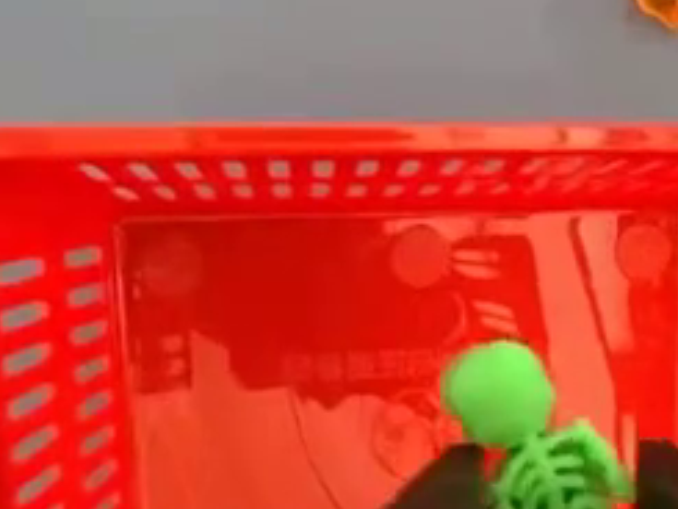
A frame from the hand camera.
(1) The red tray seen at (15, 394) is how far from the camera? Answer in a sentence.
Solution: The z-distance from the camera to the red tray seen at (15, 394) is 0.146 metres.
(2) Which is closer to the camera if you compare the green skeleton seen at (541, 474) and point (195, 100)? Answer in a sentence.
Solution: Between the green skeleton seen at (541, 474) and point (195, 100), the lens is nearest to the green skeleton seen at (541, 474).
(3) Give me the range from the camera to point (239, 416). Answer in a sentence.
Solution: Point (239, 416) appears at a camera distance of 0.192 metres.
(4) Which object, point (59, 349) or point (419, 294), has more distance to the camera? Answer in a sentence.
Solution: Of the pair point (59, 349) and point (419, 294), the one farther out is point (419, 294).
